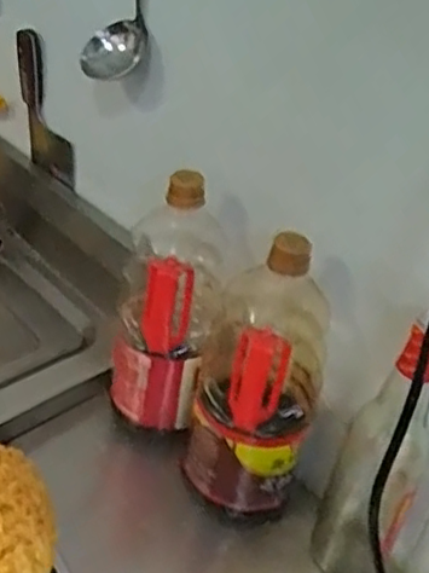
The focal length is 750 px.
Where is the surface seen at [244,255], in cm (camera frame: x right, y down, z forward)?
(2.8, -2.9, 71.4)

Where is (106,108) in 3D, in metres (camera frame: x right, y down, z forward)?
(-0.124, -0.205, 0.849)

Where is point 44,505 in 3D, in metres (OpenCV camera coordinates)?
(-0.128, 0.164, 0.577)

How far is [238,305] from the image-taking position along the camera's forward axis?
2.287 ft

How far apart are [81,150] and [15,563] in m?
0.553

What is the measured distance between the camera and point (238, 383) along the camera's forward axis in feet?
2.193

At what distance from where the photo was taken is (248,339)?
2.142ft

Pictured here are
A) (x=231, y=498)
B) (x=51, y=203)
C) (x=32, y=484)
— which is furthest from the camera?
(x=51, y=203)

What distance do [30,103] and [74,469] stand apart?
45.5 cm

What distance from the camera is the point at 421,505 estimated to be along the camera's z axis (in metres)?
0.725

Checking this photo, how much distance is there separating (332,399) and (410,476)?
112mm

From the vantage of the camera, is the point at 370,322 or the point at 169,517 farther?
the point at 169,517

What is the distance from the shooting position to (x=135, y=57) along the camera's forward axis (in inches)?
29.78

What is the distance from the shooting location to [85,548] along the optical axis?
898mm

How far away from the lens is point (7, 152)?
39.97 inches

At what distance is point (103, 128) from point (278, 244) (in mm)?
326

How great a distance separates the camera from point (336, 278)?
68.3 centimetres

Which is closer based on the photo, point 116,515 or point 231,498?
point 231,498

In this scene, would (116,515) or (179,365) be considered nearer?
(179,365)

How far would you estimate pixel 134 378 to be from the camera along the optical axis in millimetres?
795

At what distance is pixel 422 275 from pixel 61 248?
0.576 meters

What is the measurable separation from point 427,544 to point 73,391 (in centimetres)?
38.5

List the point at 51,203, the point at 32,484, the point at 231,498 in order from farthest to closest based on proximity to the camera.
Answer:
the point at 51,203, the point at 231,498, the point at 32,484
